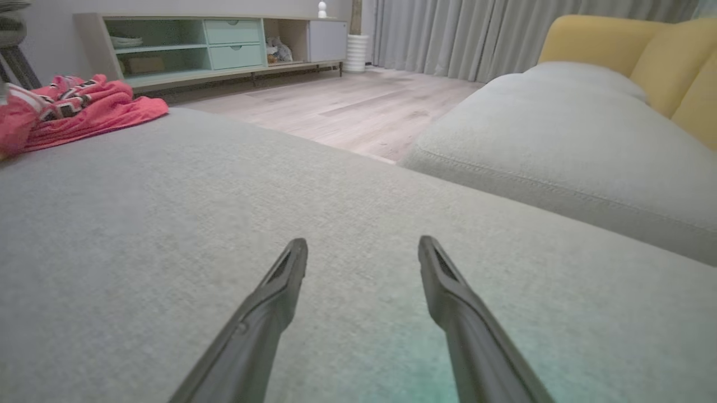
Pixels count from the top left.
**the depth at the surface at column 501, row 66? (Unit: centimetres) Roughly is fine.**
289

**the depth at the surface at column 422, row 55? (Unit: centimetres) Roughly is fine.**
327

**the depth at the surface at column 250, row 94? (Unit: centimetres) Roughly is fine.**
201

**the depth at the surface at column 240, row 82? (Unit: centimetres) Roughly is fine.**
232

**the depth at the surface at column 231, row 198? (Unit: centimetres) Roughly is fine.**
20

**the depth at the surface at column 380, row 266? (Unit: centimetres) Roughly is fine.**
15

